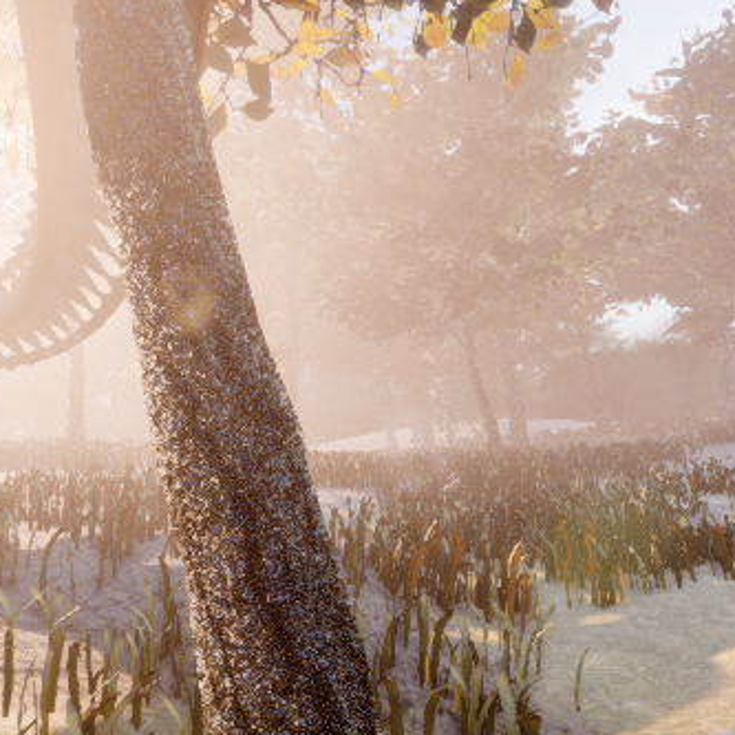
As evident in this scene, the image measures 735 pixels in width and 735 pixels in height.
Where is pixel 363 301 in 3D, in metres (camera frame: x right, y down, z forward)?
(-0.62, -4.15, 44.24)

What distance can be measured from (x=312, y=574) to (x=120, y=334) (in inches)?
2586

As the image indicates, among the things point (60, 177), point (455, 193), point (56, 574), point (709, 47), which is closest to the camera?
point (60, 177)

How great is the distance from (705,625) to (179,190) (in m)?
9.80

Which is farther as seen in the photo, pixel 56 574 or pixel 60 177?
pixel 56 574

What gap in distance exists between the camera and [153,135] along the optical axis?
10.2 ft

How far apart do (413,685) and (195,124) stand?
6.20 meters

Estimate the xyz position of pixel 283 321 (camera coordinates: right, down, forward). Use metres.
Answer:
(-9.26, -4.88, 73.08)

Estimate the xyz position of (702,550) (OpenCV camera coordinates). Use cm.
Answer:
(628, 351, 1446)

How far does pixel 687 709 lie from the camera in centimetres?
727

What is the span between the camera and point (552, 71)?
5530 centimetres

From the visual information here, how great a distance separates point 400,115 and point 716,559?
39191mm

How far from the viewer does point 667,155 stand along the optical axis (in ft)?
176

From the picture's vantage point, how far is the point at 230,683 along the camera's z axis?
106 inches

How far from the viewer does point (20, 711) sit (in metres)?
5.57

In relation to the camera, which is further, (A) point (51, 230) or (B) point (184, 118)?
(A) point (51, 230)

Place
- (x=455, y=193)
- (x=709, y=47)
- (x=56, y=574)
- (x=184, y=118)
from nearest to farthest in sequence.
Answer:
(x=184, y=118) < (x=56, y=574) < (x=455, y=193) < (x=709, y=47)

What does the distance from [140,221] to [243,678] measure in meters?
1.97

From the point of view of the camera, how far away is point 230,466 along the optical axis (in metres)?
2.85

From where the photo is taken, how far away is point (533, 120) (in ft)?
192

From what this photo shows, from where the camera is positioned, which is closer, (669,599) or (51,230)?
(51,230)

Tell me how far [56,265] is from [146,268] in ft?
31.0

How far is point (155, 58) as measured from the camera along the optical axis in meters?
3.15
